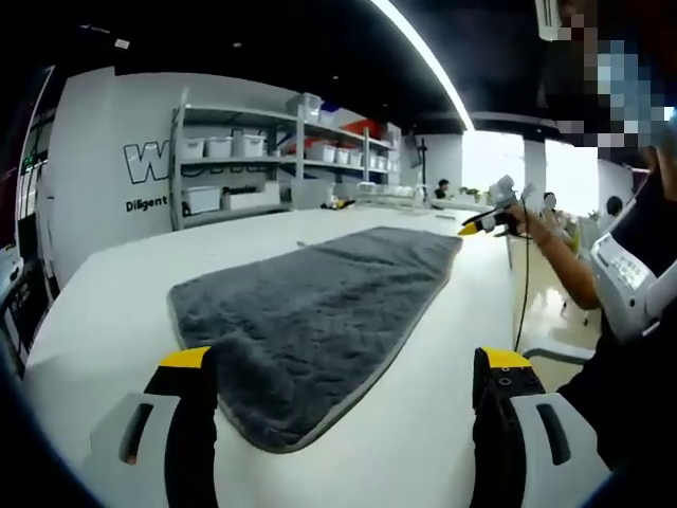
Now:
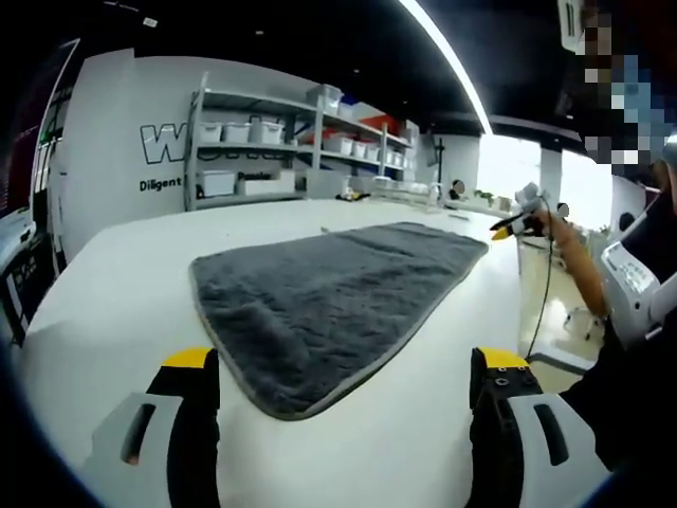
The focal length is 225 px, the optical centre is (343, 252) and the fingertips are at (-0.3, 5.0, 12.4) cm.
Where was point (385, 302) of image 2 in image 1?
[368, 318]
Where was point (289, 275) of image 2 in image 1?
[267, 298]
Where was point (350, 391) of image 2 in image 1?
[341, 416]
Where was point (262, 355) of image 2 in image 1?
[248, 388]
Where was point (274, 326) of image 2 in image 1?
[256, 356]
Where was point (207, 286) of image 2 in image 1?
[187, 318]
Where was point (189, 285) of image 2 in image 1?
[170, 316]
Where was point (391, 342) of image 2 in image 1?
[377, 361]
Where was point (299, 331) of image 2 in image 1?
[282, 361]
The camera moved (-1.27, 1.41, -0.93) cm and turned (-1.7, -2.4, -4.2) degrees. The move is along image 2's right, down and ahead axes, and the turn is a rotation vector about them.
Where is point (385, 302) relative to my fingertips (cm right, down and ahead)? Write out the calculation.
Same point in image 1: (368, 318)
Lens distortion: too large to triangulate
Depth: about 25.8 cm
Right of the camera: about 5.0 cm
Down from the camera: about 5.8 cm
Offset = (right, down, depth) - fingertips = (5.0, 5.8, 25.8) - (-0.3, 5.0, 12.4) = (5.3, 0.8, 13.4) cm
Is that point where the fingertips would close? no
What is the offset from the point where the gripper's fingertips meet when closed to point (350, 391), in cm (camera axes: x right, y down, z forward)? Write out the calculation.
Same point in image 1: (341, 416)
Lens distortion: too large to triangulate
Depth: about 14.1 cm
Right of the camera: about 0.5 cm
Down from the camera: about 10.0 cm
Offset = (right, down, depth) - fingertips = (0.5, 10.0, 14.1) - (-0.3, 5.0, 12.4) = (0.8, 5.0, 1.7) cm
Is that point where the fingertips would close? no
